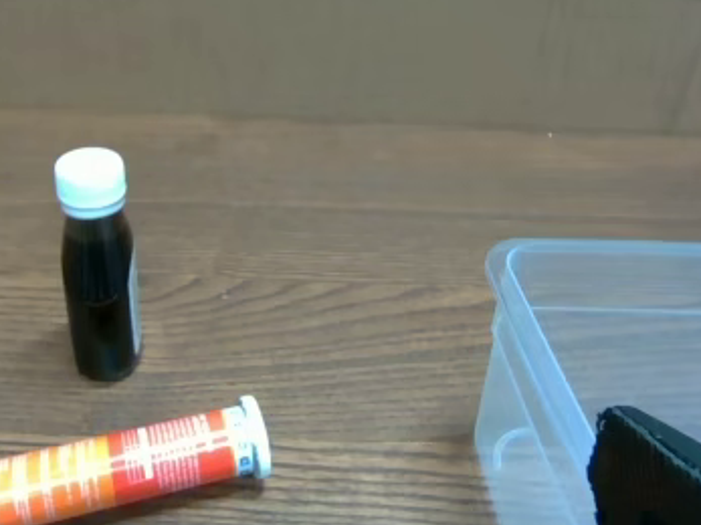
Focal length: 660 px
<question>For my lab report, what is the width of the white cap at 87,166?</question>
<answer>Approx. 2.9 centimetres</answer>
<question>For my lab report, what is the width of the bottle at 97,257?</question>
<answer>Approx. 3.1 centimetres</answer>
<question>So how far is the orange tube at 39,487 from the bottle at 97,257?</question>
<answer>Approx. 9.5 centimetres</answer>
